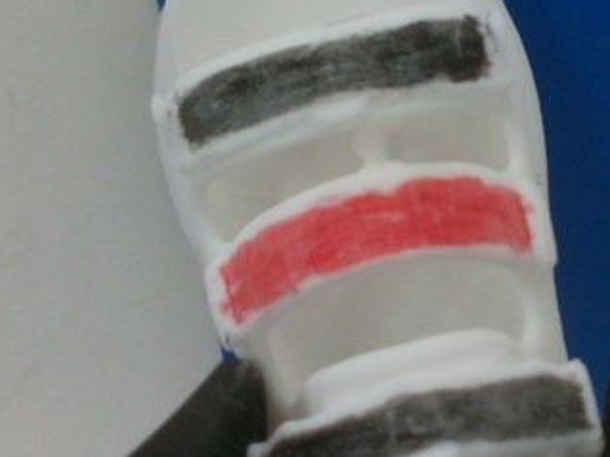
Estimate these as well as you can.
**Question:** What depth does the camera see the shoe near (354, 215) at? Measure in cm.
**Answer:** 9.9 centimetres.

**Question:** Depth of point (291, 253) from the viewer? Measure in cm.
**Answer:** 10.1 centimetres.

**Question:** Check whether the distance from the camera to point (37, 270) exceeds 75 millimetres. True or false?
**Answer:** True.

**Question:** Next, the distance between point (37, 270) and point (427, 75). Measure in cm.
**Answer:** 8.8 centimetres.

